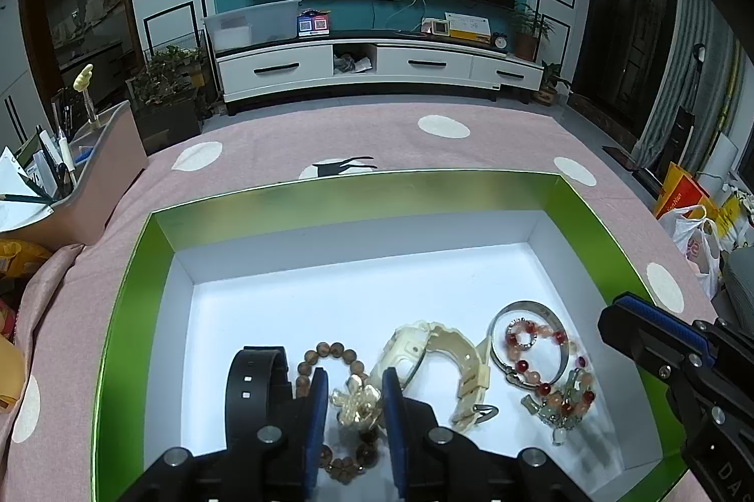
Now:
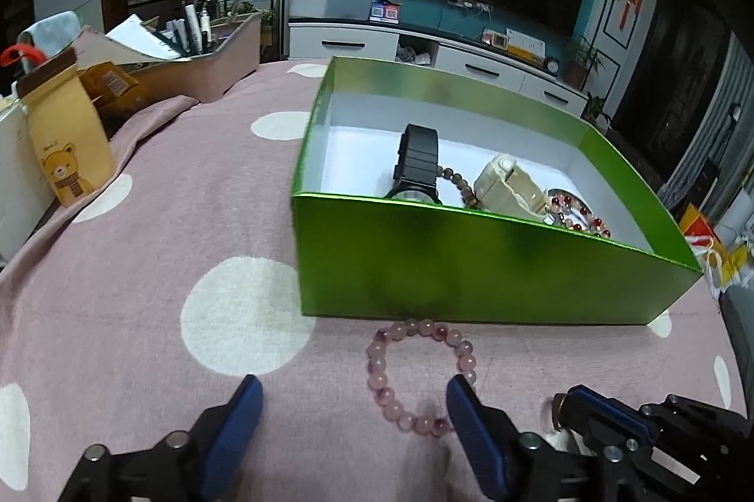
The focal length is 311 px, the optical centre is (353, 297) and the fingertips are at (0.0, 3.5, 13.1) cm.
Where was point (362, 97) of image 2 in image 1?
[217, 246]
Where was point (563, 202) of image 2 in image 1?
[526, 335]
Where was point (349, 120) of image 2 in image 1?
[210, 274]
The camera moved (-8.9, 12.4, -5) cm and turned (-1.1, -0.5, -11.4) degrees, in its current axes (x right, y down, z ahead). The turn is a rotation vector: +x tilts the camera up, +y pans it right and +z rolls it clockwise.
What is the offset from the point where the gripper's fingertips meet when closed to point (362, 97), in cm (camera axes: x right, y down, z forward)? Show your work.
In image 1: (217, 246)
Lens distortion: too large to triangulate
Depth by eye ≈ 23.1 cm
Right of the camera ≈ 0.8 cm
Down from the camera ≈ -17.5 cm
From the fingertips = (right, down, depth) − fingertips = (0.8, -17.5, 23.1) − (0.0, 3.5, 13.1) = (0.8, -21.0, 10.0) cm
Between the fingers? no
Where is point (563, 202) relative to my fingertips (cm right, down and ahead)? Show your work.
In image 1: (526, 335)
Lens distortion: too large to triangulate
Depth by eye ≈ 22.6 cm
Right of the camera ≈ 19.2 cm
Down from the camera ≈ -8.6 cm
From the fingertips = (right, down, depth) − fingertips = (19.2, -8.6, 22.6) − (0.0, 3.5, 13.1) = (19.2, -12.1, 9.5) cm
Between the fingers? no
